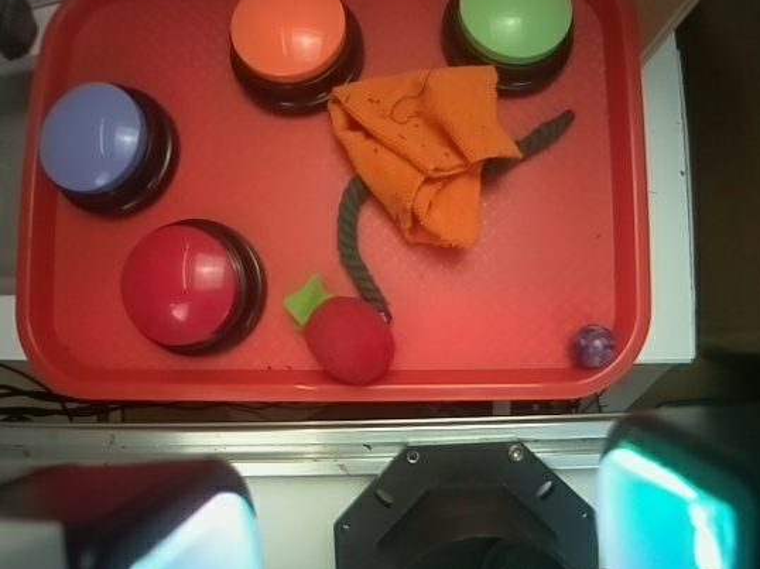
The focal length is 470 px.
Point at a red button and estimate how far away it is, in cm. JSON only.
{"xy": [188, 283], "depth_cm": 27.0}
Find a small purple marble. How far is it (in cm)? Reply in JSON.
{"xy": [594, 345], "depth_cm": 28.6}
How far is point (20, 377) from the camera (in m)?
0.309
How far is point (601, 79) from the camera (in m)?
0.303
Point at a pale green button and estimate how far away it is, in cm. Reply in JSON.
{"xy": [512, 24], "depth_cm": 26.9}
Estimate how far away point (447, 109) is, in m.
0.266
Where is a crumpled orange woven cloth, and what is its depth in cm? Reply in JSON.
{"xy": [425, 146], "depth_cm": 26.6}
